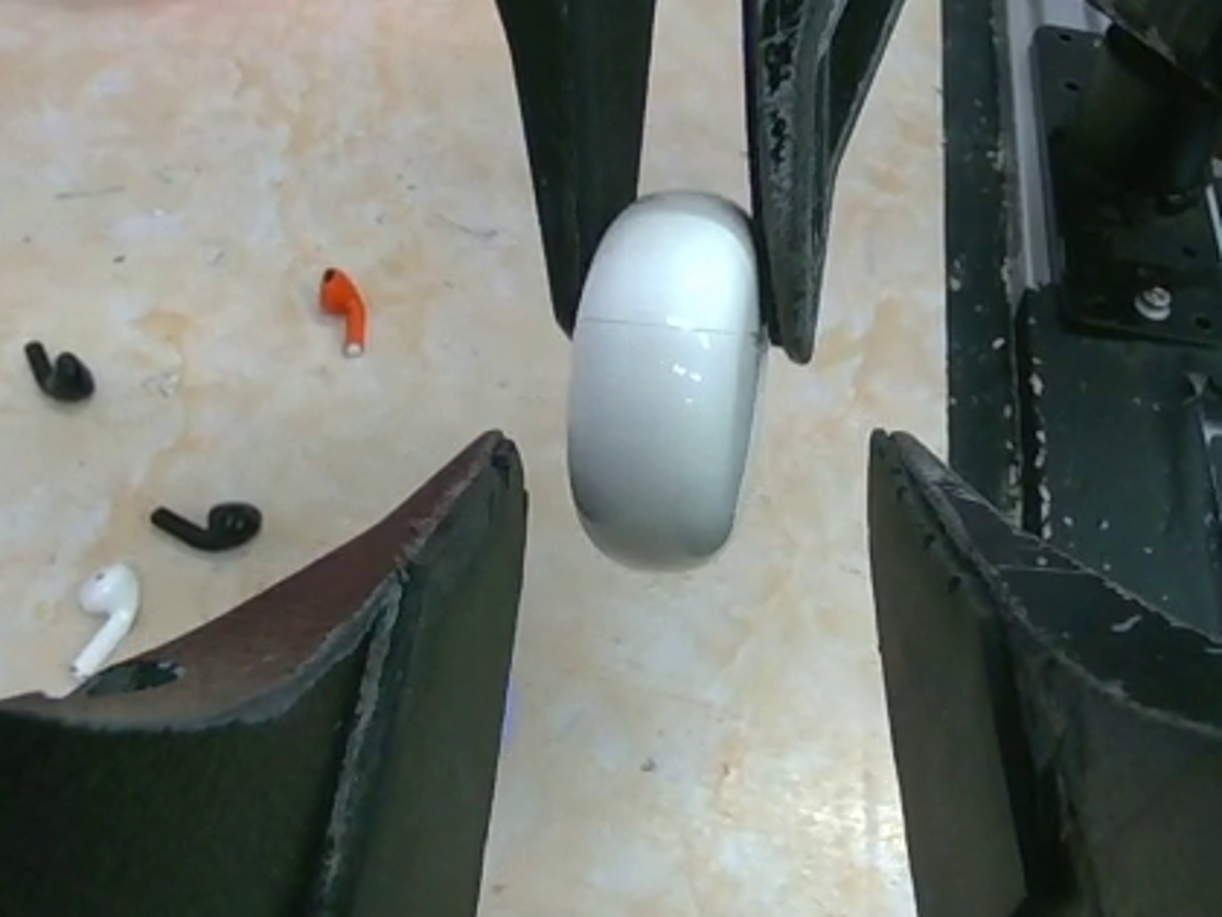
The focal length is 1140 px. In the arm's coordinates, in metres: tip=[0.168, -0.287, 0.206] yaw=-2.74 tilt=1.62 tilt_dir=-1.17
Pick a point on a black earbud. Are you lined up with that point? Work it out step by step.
Black earbud: pixel (231, 525)
Where the gripper would land, going straight down: (697, 462)
Error right in the image ≈ -0.128 m
Error up in the image ≈ 0.097 m (as if seen from straight overhead; perspective puts the point's pixel below the landing spot)
Image right, in the arm's axes = (cos(yaw), sin(yaw)) = (cos(-2.74), sin(-2.74)) = (-0.920, -0.391)
Image up, in the arm's axes = (-sin(yaw), cos(yaw)) = (0.391, -0.920)
Move = error right * image right + error up * image up = -0.128 * (-0.920, -0.391) + 0.097 * (0.391, -0.920) = (0.156, -0.039) m
Target = tip + move = (0.168, -0.287) + (0.156, -0.039) = (0.324, -0.326) m
Length of the move = sqrt(0.156^2 + (-0.039)^2) = 0.161 m
Lined up (within 0.02 m)? 0.161 >= 0.02, so no
